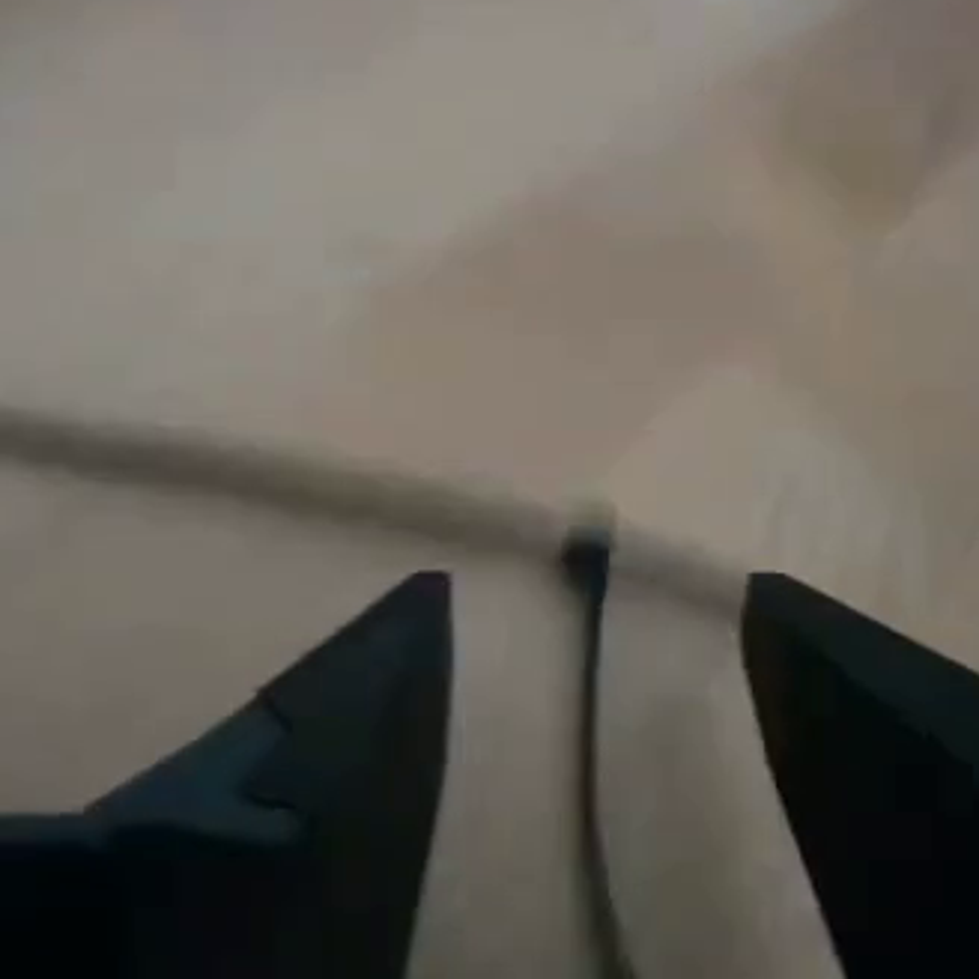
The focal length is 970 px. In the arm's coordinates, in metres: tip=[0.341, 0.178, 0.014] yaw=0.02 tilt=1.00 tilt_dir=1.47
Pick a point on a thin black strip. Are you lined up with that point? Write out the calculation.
Thin black strip: at (592, 711)
Spot straight below the gripper: (584, 663)
Error right in the image ≈ 0.001 m
Error up in the image ≈ -0.006 m
Image right, in the arm's axes = (cos(yaw), sin(yaw)) = (cos(0.02), sin(0.02)) = (1.000, 0.020)
Image up, in the arm's axes = (-sin(yaw), cos(yaw)) = (-0.020, 1.000)
Move = error right × image right + error up × image up = 0.001 × (1.000, 0.020) + (-0.006) × (-0.020, 1.000) = (0.001, -0.006) m
Target = tip + move = (0.341, 0.178) + (0.001, -0.006) = (0.342, 0.172) m
Distance to move = √(0.001² + (-0.006)²) = 0.006 m
Lined up (within 0.02 m)? 0.006 < 0.02, so yes
